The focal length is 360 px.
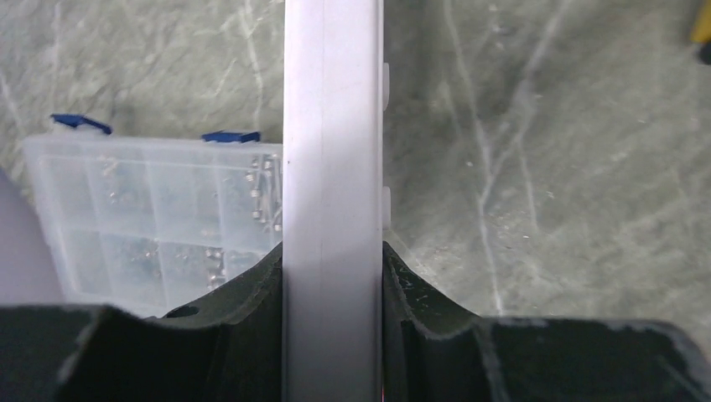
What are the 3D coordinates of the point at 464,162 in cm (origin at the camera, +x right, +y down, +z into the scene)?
(6.7, -2.5, 22.1)

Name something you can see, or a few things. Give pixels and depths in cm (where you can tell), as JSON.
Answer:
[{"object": "clear parts box", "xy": [152, 218]}, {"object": "white socket strip", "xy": [333, 126], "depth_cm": 10.5}]

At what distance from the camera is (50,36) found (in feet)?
0.89

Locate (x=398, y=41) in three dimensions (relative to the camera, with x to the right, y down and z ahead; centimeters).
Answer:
(2.6, -9.4, 21.0)

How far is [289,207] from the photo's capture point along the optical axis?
0.11m

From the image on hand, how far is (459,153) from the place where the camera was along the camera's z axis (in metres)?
0.22

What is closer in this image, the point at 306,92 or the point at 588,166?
the point at 306,92

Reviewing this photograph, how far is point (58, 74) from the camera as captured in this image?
0.915 ft

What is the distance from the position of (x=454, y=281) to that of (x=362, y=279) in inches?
6.20

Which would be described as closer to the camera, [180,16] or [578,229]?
[578,229]

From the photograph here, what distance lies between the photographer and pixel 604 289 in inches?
8.71

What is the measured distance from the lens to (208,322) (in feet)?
0.22

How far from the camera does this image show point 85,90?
0.907ft

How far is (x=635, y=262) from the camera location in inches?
8.35

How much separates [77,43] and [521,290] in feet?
1.19

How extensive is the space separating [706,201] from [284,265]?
0.23 metres

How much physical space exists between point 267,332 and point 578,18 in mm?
210

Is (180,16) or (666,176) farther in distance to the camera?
(180,16)
